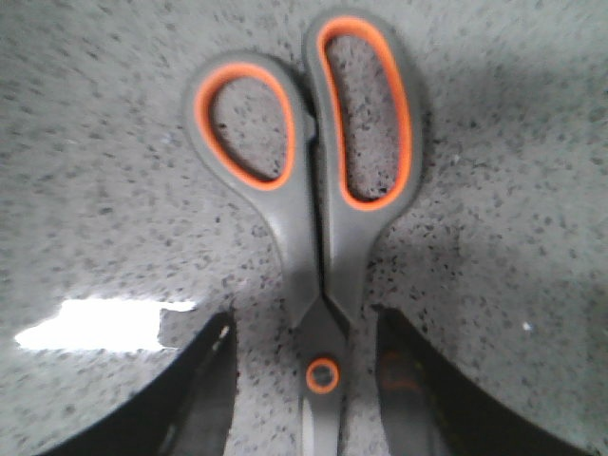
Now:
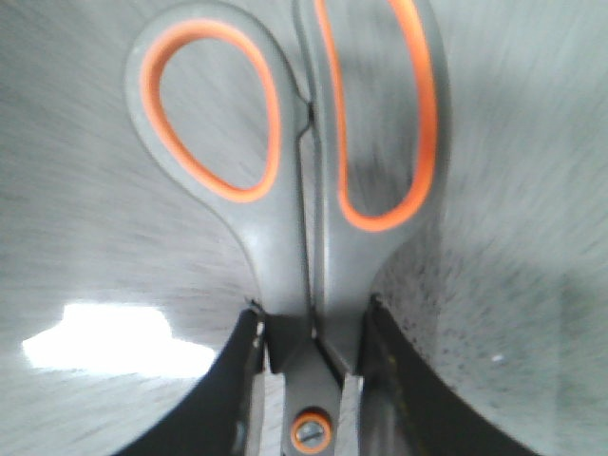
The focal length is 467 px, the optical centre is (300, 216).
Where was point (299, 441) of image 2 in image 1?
moved
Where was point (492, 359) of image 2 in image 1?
[521, 328]
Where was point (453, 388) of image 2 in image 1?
[474, 365]
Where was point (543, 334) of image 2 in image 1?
[582, 295]
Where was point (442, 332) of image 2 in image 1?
[457, 300]
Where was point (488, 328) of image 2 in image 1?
[514, 292]
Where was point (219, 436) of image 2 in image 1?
on the gripper
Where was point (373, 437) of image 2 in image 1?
on the gripper
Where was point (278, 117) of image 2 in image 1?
moved
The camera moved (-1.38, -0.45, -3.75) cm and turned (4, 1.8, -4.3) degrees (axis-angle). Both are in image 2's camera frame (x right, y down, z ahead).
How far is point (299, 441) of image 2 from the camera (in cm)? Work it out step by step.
In image 1: it moved, so can't triangulate
Estimated depth ≈ 12.1 cm
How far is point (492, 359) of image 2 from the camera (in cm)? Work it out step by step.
In image 1: (521, 328)
Lens distortion: small
With the camera's turn undone = (521, 328) rotated by (-4, -1.8, 4.3) degrees = (497, 377)
Disparity in y = 377 - 359 = 18 px
Pixels from centre = 377 - 216 = 161 px
Depth = (focal length · move down - pixels from centre · move ahead) / disparity = (467 · (-0.45) - 161 · (-3.75)) / 18 = (-210.15 - (-603.75)) / 18 = 393.6 / 18 = 21.9 cm
